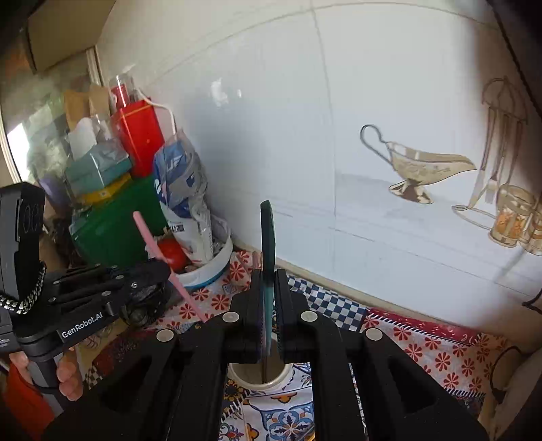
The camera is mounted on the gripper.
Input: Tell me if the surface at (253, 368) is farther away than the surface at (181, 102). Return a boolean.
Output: false
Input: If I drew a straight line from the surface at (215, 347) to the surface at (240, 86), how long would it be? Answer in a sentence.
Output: Between the surface at (215, 347) and the surface at (240, 86), the distance is 11.6 inches.
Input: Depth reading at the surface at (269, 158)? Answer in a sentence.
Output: From the viewpoint of this photo, the surface at (269, 158) is 11.7 inches away.
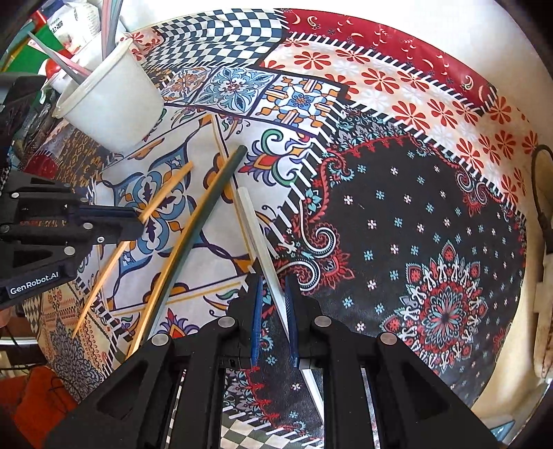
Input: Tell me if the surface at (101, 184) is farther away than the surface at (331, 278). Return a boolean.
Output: true
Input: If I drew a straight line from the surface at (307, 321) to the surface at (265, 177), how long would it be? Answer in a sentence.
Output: Between the surface at (307, 321) and the surface at (265, 177), the distance is 3.8 inches.
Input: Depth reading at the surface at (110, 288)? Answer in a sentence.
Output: From the viewpoint of this photo, the surface at (110, 288) is 5.6 inches away.
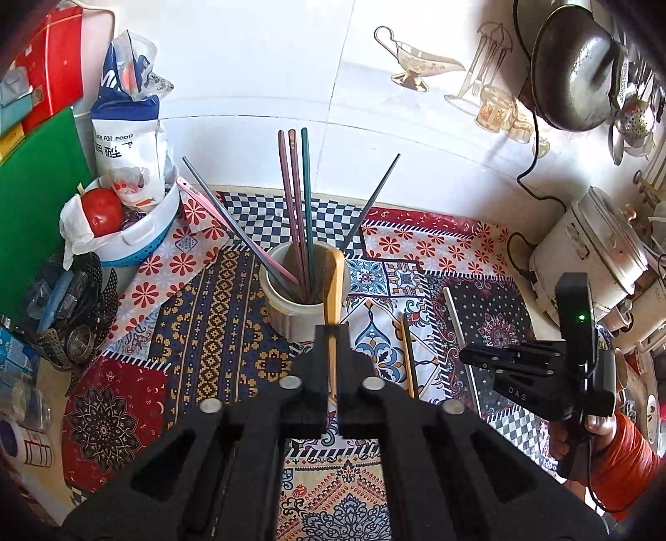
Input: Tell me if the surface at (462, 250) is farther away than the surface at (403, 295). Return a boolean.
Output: true
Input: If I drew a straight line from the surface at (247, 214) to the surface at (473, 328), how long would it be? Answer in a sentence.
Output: Between the surface at (247, 214) and the surface at (473, 328), the distance is 16.5 inches.
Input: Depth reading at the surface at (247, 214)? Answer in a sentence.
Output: From the viewpoint of this photo, the surface at (247, 214) is 16.2 inches away.
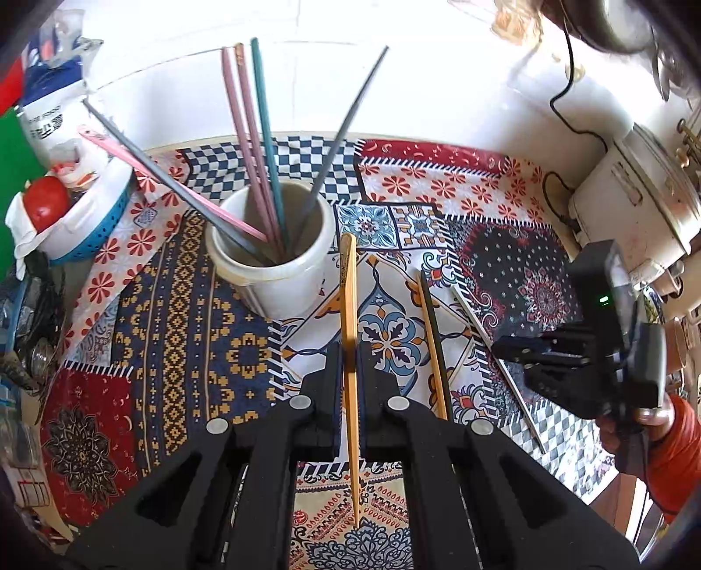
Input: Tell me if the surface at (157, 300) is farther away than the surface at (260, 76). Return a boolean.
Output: true
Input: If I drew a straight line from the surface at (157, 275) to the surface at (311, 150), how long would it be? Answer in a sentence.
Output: Between the surface at (157, 275) and the surface at (311, 150), the distance is 9.6 inches.
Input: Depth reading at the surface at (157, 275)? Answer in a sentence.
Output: From the viewpoint of this photo, the surface at (157, 275) is 9.3 inches away.
